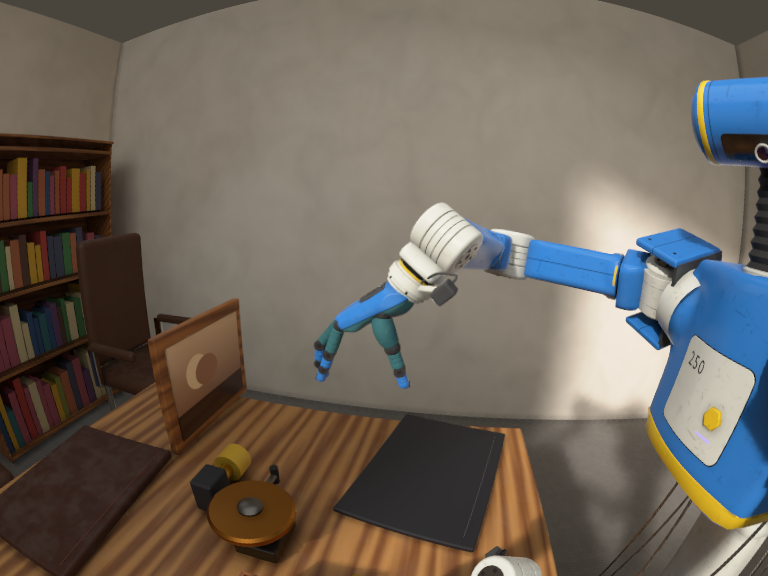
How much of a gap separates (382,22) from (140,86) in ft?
6.76

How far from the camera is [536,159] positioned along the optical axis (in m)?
2.10

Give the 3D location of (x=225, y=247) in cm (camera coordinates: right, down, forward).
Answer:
(-114.3, -29.2, 255.6)

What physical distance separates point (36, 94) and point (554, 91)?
361.2 cm

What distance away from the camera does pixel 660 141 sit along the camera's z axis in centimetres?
191.3

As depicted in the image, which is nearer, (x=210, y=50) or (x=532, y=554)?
(x=532, y=554)

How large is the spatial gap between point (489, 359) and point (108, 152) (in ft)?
10.23

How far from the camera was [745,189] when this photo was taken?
1833 millimetres

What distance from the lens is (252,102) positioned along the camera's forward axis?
229.8 cm

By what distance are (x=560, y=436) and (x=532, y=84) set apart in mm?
2296

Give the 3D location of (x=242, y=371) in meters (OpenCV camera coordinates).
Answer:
(-0.504, 0.297, 1.262)

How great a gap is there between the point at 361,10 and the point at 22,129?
254.4cm

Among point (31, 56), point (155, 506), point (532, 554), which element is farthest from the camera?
point (31, 56)

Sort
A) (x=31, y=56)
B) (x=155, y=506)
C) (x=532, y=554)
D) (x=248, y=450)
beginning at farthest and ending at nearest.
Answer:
(x=31, y=56) > (x=248, y=450) > (x=155, y=506) > (x=532, y=554)

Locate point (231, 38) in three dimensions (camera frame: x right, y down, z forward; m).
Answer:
(-1.125, -1.840, 2.211)

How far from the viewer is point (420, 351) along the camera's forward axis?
2485 millimetres

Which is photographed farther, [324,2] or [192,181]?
[192,181]

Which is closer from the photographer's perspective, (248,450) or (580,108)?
(248,450)

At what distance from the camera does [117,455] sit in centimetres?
78.1

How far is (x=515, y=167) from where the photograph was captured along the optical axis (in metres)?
2.14

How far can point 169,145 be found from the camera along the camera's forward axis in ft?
8.08

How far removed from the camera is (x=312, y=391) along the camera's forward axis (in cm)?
268.8

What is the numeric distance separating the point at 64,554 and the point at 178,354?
0.60 m
